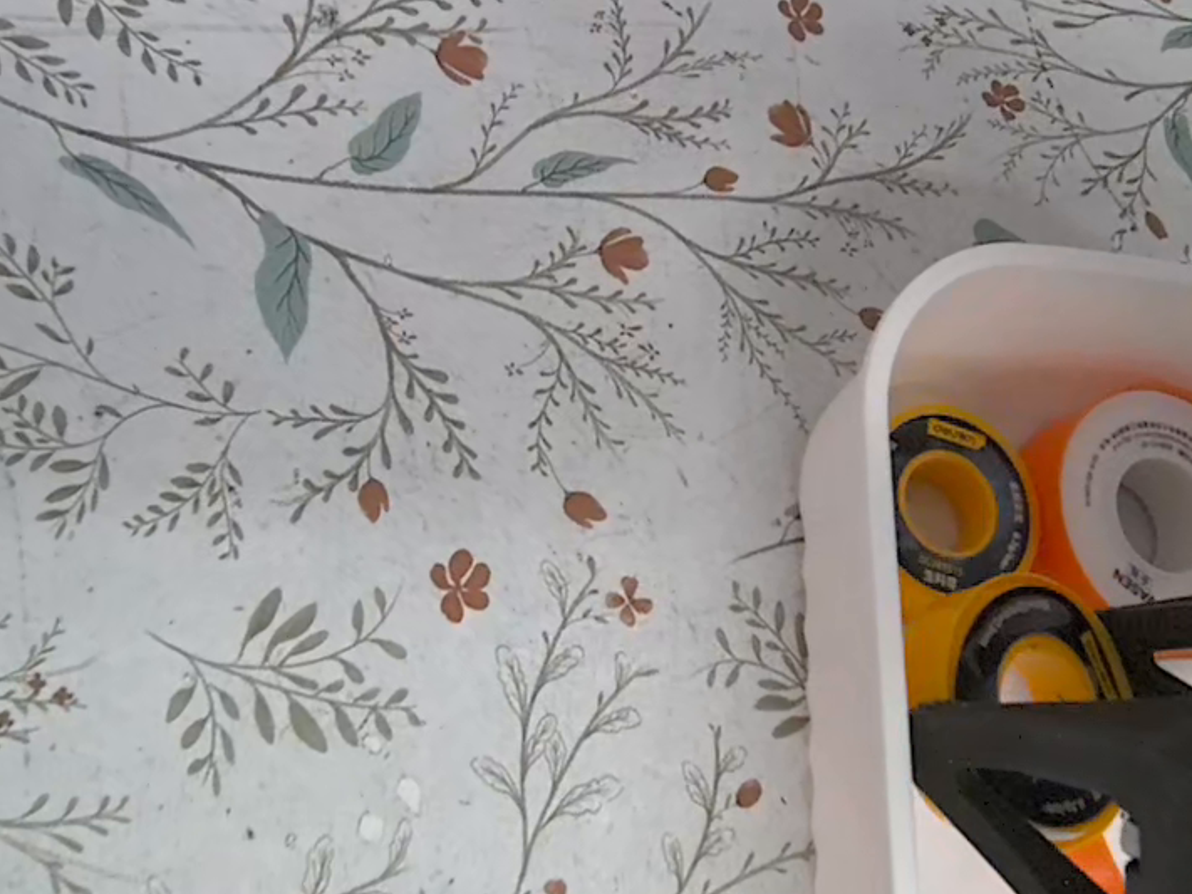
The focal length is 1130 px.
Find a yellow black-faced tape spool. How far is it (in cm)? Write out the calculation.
Pixel: (959, 480)
Edges: (959, 413), (970, 588)
Size in pixels = sqrt((970 - 959)^2 + (588 - 413)^2) = 175 px
Actual size ≈ 4.6 cm
Distance from the camera = focal length * actual size / size in pixels = 1130 * 4.6 / 175 = 29.7 cm
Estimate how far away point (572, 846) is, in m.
0.279
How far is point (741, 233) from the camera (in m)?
0.335
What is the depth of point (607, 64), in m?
0.342
